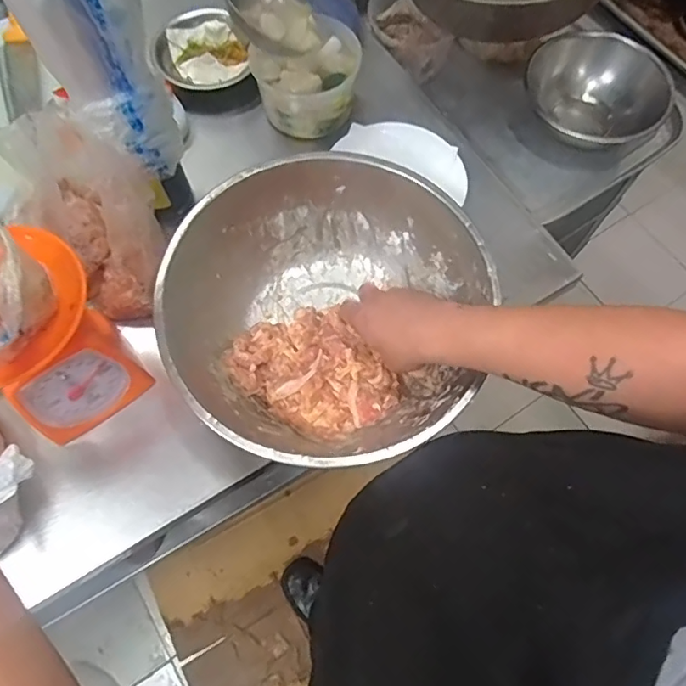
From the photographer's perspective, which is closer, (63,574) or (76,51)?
(76,51)

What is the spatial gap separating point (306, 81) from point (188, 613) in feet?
3.891

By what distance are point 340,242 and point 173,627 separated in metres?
1.080

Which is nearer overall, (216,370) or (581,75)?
(216,370)

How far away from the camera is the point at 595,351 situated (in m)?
0.382

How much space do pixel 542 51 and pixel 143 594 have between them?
138.2 cm

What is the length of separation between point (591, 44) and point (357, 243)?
19.86 inches

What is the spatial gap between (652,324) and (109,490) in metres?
0.542

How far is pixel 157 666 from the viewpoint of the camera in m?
1.220

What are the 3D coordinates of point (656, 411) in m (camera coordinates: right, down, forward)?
(0.221, 0.048, 0.368)

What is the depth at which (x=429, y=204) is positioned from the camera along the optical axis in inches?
22.22

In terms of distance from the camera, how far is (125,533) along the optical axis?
549 mm

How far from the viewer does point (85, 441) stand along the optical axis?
583mm

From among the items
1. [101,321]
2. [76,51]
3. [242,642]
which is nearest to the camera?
[76,51]

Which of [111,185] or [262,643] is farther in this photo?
[262,643]

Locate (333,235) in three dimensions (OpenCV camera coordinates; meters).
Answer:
(-0.012, -0.131, 0.640)

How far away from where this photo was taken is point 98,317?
0.591 meters

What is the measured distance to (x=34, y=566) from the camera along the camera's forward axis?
0.531 m

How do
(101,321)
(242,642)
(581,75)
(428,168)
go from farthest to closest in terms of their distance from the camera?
(242,642) → (581,75) → (428,168) → (101,321)

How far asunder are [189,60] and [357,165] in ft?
1.204

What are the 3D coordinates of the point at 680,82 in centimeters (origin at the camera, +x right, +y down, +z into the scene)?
(117.4, -90.6, 182.3)

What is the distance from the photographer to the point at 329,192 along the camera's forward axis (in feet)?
1.973

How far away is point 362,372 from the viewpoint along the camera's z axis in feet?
1.890
